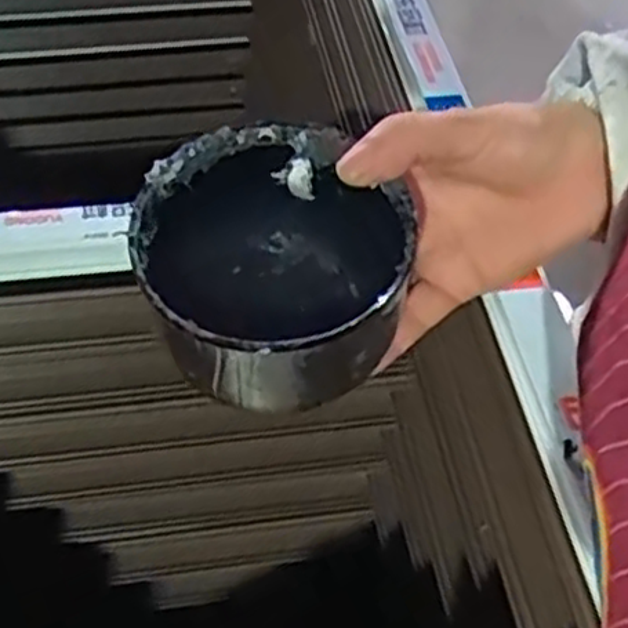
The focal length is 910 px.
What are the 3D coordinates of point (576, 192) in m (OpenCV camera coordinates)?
(0.105, -0.049, 0.365)

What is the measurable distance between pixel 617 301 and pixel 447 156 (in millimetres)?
91

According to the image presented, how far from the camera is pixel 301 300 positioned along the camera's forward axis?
1.204 ft

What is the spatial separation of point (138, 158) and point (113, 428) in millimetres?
1108

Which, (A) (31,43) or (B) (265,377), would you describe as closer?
(B) (265,377)

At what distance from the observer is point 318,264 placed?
375 millimetres

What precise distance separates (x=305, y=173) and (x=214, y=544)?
48.6cm

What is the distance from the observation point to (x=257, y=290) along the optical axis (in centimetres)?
36.7

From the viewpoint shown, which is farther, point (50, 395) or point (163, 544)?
point (163, 544)

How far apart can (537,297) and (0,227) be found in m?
0.28

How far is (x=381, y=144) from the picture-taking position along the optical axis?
332 mm

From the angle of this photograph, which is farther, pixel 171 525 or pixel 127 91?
pixel 127 91

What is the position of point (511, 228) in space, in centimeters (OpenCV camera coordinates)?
(8.1, -3.5, 37.5)

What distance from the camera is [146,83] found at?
4.775 feet

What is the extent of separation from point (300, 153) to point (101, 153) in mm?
1310

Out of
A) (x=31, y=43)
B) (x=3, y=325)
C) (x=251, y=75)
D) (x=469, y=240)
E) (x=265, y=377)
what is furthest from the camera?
(x=251, y=75)

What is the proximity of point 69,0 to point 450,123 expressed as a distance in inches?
45.96

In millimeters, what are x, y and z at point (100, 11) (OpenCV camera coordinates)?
(-332, -469, 1370)

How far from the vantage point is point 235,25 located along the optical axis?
144.0 centimetres

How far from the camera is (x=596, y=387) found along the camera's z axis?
28.0 centimetres

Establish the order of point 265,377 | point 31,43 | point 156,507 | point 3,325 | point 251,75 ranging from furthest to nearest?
point 251,75
point 31,43
point 156,507
point 3,325
point 265,377

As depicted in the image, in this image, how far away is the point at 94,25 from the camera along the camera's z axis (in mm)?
1382

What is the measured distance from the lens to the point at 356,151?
0.33 meters
